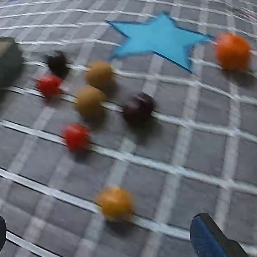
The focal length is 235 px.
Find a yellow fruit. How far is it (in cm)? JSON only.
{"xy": [115, 203], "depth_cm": 13.8}
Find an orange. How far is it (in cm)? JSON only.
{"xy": [233, 51], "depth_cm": 17.8}
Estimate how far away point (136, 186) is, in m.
0.158
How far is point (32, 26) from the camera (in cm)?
30.2
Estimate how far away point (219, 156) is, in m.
0.158
